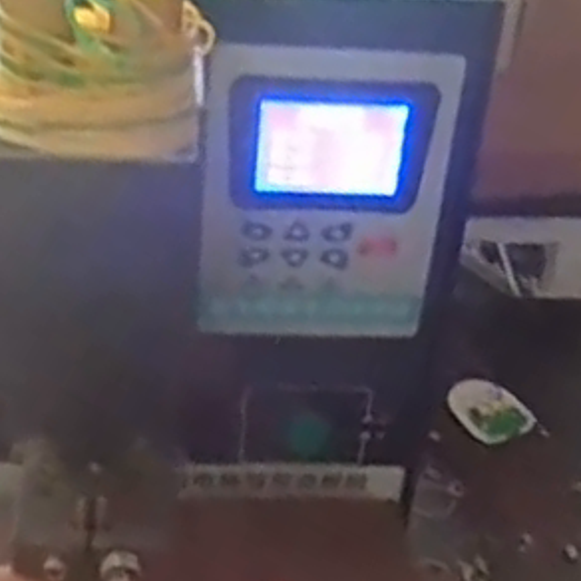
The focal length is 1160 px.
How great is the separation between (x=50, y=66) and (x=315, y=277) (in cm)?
22.0

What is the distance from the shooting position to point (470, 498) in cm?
76.1

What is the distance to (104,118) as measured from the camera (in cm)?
35.3

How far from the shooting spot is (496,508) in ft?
2.476

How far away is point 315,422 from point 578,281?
0.462 m

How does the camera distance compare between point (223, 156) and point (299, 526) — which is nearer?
point (223, 156)

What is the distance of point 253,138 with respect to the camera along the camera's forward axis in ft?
1.628

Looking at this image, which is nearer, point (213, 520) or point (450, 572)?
point (213, 520)

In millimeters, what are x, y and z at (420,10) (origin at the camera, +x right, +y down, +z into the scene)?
(53, -114, 468)

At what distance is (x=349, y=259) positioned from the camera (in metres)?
0.536

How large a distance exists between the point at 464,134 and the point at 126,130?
196 millimetres

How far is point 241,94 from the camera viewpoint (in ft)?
1.581

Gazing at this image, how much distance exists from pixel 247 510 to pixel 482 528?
234 millimetres

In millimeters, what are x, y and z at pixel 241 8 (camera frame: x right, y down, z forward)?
(-20, -113, 458)

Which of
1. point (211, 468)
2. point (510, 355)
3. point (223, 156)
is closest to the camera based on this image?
point (223, 156)

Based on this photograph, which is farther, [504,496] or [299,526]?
[504,496]

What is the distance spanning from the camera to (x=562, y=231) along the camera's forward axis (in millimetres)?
981

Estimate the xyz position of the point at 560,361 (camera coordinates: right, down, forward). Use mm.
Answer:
(198, 52, 856)

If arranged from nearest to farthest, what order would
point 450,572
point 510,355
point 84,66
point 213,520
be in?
point 84,66, point 213,520, point 450,572, point 510,355

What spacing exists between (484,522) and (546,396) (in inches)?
5.20

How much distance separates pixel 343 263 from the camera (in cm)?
53.7

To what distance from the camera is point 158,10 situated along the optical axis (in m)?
0.340

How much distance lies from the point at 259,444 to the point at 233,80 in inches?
8.23
